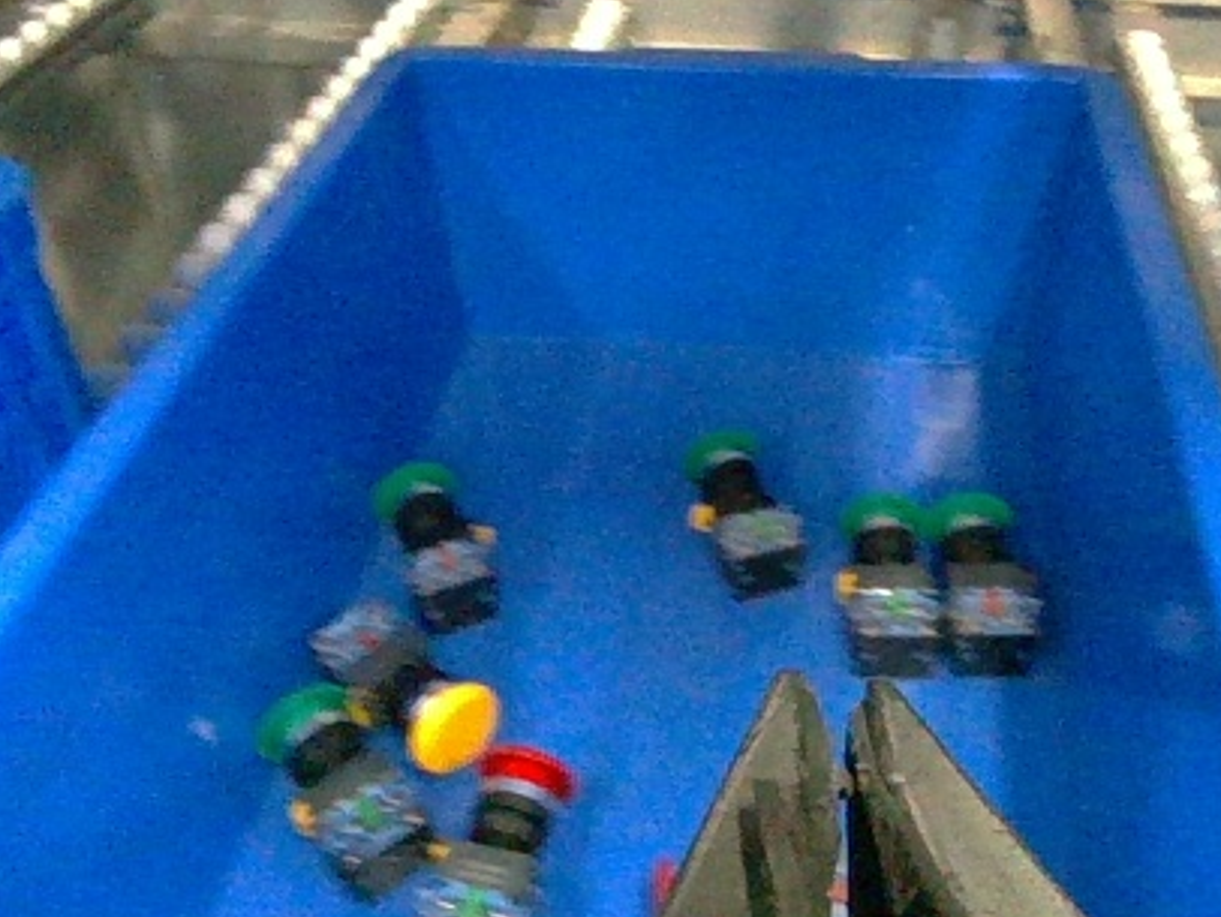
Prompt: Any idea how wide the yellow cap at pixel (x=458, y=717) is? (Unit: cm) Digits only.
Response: 3.3

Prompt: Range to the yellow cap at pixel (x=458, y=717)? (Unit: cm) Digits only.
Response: 45.7

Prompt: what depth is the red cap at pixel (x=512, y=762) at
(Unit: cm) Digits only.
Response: 43.0

